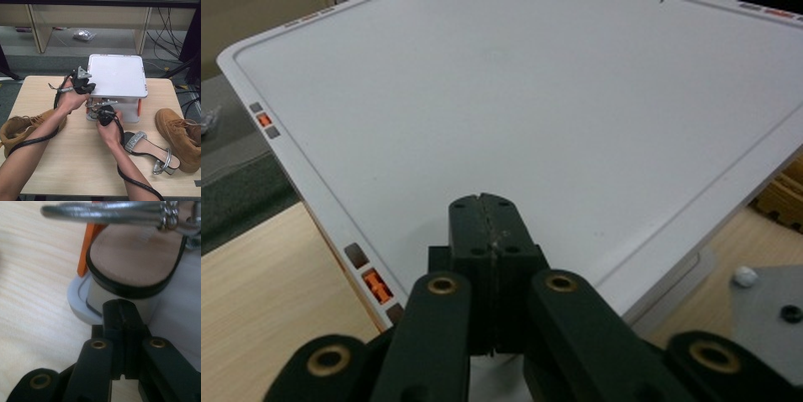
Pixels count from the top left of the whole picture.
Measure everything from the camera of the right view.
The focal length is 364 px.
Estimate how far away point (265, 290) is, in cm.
30.6
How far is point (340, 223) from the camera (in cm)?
12.3
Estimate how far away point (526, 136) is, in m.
0.147
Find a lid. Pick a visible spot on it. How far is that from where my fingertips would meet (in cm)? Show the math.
Where the fingertips would meet: at (480, 225), depth ~ 11.4 cm
Lid: at (529, 108), depth ~ 15.9 cm
Ahead = object depth - fingertip depth = 15.9 - 11.4 = 4.5 cm
Right of the fingertips ~ 2.5 cm
Down from the fingertips ~ -4.8 cm
Straight-line distance = sqrt(ahead**2 + right**2 + down**2) = sqrt(4.5**2 + 2.5**2 + (-4.8)**2) = 7.0 cm
